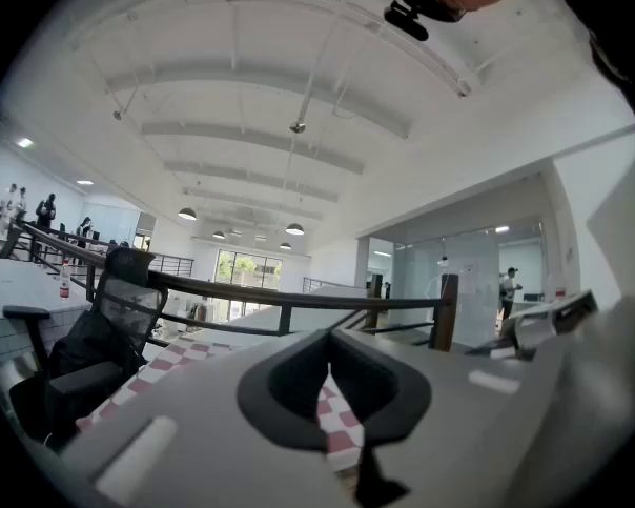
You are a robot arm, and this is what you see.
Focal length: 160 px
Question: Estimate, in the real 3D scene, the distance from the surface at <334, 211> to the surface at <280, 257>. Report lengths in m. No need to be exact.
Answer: Roughly 2.57 m

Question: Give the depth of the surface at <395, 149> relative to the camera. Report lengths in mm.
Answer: Roughly 2340 mm

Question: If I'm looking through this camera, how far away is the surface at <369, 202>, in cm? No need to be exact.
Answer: Roughly 309 cm

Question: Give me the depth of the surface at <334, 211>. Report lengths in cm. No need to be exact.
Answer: Roughly 487 cm

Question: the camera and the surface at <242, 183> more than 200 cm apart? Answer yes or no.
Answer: Yes

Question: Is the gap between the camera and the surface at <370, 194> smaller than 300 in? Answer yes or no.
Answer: Yes

